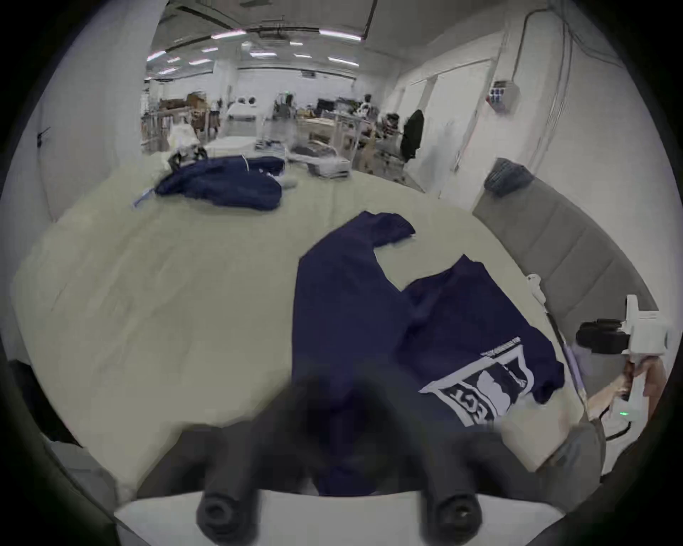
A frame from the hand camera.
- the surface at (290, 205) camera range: 47 cm
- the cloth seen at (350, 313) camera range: 27 cm
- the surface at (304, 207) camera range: 48 cm
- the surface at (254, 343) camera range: 22 cm
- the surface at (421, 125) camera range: 221 cm
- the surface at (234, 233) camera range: 35 cm
